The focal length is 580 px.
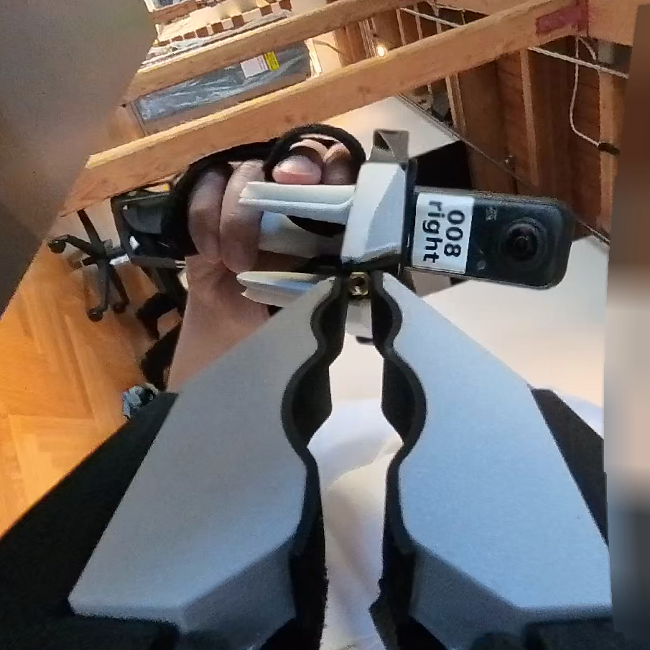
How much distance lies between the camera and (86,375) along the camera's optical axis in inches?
113.03

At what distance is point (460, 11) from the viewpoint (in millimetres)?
4936

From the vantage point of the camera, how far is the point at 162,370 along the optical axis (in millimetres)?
3834

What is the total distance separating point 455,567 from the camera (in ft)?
0.219

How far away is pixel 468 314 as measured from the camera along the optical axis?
3459 millimetres

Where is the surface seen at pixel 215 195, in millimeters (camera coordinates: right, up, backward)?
(-48, 58, -269)

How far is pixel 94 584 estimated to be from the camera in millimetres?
68

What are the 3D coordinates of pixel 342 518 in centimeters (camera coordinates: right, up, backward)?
(1.9, -17.4, -51.5)

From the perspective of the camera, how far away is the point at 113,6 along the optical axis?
669mm

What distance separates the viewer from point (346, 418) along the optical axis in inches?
31.24

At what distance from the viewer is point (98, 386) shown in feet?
9.720

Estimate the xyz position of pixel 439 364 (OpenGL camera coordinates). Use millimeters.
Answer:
(21, -7, -102)
